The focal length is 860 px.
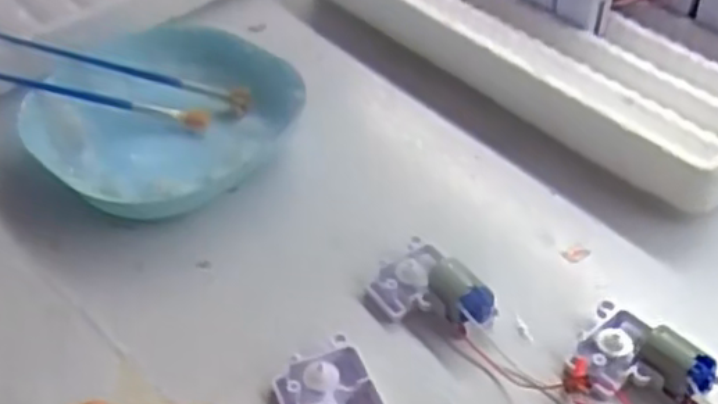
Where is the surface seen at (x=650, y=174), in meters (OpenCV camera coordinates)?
(0.135, -0.013, 0.406)

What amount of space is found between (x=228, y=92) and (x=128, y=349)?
16.7 centimetres

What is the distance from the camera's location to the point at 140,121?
0.452m

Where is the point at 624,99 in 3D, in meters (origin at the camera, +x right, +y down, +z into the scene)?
(0.130, -0.050, 0.429)

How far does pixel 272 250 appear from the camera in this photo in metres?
0.395

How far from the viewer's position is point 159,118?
45.4 cm

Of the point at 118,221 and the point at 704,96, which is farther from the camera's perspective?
the point at 704,96

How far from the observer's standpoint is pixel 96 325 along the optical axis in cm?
36.4

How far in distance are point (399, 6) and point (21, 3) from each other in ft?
0.744

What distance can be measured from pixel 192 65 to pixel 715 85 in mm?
276

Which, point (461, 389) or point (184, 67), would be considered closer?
point (461, 389)

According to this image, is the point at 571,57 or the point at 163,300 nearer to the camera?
the point at 163,300

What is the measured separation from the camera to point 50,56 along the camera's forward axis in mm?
458

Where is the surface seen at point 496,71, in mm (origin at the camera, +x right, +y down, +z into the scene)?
(72, -68, 453)

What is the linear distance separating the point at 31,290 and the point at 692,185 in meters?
0.301

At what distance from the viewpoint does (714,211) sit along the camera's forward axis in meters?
0.403

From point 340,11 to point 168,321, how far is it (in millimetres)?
246

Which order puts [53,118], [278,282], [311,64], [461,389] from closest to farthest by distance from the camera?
[461,389] → [278,282] → [53,118] → [311,64]

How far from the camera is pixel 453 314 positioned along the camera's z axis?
14.02 inches

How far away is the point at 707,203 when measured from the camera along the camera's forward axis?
0.401m

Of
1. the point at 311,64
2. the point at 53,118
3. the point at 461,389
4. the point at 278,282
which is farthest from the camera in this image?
the point at 311,64

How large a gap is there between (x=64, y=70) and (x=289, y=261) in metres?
0.171

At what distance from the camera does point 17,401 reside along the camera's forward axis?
0.336m
